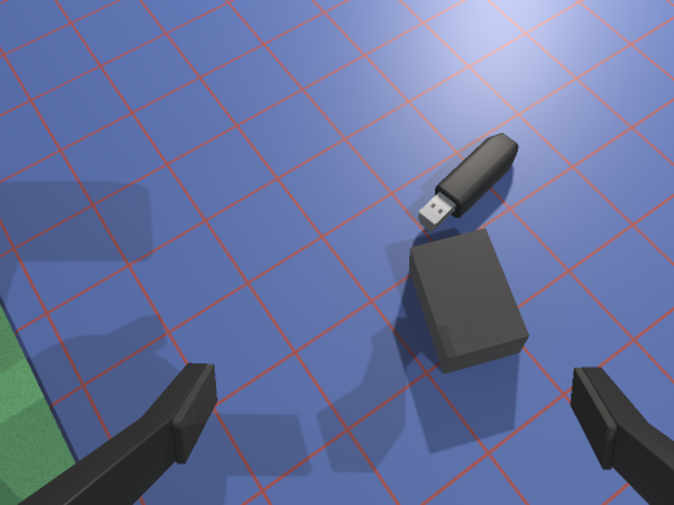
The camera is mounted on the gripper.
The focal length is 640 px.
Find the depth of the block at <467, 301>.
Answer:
About 206 mm from the camera.
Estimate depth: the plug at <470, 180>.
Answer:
Roughly 233 mm.
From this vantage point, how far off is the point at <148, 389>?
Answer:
It's 220 mm away.
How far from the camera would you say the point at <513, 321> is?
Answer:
202 mm.
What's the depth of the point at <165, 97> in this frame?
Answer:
Depth: 278 mm.
